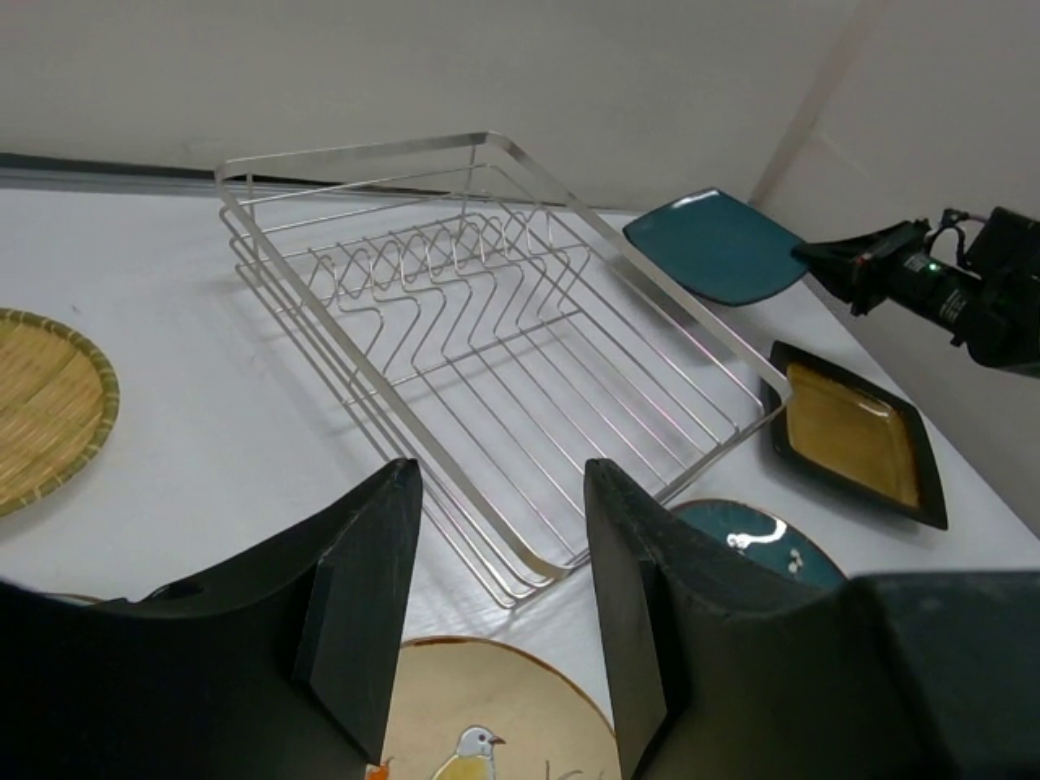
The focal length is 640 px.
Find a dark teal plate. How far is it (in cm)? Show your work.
Pixel: (727, 252)
Edge pixels: (658, 208), (782, 289)
Apparent span = √((782 - 658)² + (289 - 208)²) = 148 px
Real span ≈ 17.6 cm
Depth = focal length · real span / apparent span = 640 · 17.6 / 148 = 76.1 cm
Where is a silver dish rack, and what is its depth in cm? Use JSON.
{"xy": [493, 337], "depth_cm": 61.3}
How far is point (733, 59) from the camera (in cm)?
78.8
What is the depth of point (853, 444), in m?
0.67
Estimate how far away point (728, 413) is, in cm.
65.0
